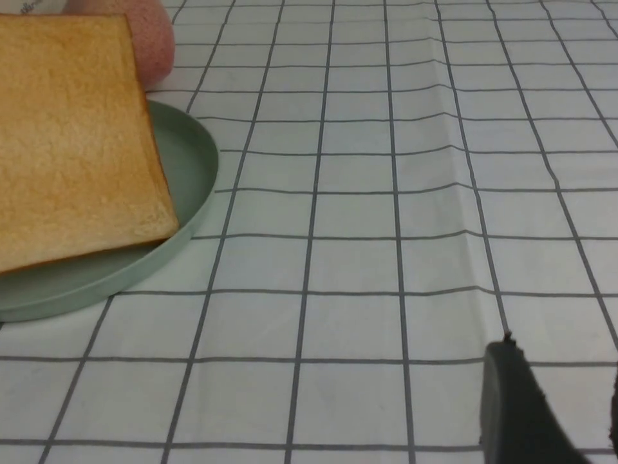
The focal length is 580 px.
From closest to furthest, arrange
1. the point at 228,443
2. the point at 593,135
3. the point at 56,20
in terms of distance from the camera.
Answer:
the point at 228,443 → the point at 56,20 → the point at 593,135

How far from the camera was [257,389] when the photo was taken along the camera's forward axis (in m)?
0.244

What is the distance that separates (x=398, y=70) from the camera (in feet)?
1.455

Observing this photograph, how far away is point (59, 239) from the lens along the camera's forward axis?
0.288 metres

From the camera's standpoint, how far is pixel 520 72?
428 millimetres

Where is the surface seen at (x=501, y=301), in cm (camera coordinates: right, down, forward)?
(9.0, 3.3, 26.7)

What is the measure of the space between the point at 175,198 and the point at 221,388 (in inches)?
5.16

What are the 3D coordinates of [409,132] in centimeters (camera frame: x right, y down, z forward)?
(6.6, -6.5, 38.0)

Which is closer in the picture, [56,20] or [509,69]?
[56,20]

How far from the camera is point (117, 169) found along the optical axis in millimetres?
302

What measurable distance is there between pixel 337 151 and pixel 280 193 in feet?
0.174

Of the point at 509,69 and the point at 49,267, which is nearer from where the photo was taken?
the point at 49,267

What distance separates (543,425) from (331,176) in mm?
276

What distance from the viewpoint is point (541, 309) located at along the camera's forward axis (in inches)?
10.34

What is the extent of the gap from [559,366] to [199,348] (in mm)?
155

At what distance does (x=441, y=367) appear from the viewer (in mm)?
244

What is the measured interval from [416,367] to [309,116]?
214mm

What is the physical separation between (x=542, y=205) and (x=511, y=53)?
0.186 m

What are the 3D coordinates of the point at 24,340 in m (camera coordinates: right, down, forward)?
(-0.130, 0.050, 0.274)

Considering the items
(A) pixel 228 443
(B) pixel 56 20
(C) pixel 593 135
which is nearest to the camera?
(A) pixel 228 443

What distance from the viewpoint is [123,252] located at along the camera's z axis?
30.9 centimetres

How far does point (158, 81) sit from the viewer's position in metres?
0.426
